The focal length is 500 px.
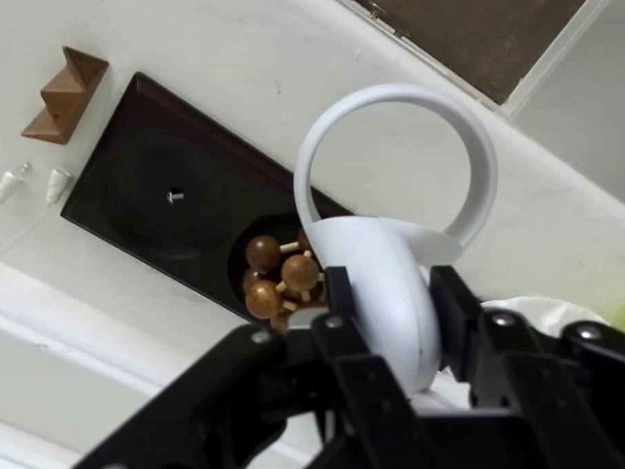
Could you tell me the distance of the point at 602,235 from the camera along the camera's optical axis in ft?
1.144

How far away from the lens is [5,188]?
33.1 cm

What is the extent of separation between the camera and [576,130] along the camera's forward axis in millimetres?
1085

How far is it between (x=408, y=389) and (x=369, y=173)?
199 mm

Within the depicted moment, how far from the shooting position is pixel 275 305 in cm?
29.8

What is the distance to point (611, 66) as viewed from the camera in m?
1.104

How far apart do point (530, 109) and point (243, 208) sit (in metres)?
1.234

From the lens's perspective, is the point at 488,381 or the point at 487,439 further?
the point at 488,381

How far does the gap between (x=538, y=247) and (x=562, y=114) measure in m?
0.971

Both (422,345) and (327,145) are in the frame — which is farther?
(327,145)

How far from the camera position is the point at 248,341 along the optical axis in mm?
117

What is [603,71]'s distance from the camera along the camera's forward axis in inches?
44.04

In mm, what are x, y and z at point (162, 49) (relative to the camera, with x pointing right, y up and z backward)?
(-88, 109, -295)

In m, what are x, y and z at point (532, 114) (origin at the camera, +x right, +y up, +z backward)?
(0.572, 0.313, -1.322)

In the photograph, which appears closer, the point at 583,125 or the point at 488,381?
the point at 488,381

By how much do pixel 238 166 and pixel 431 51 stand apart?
134.0 centimetres

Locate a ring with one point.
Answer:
(384, 288)

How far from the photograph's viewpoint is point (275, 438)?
0.401 feet

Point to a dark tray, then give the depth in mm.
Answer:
(167,185), 325 mm
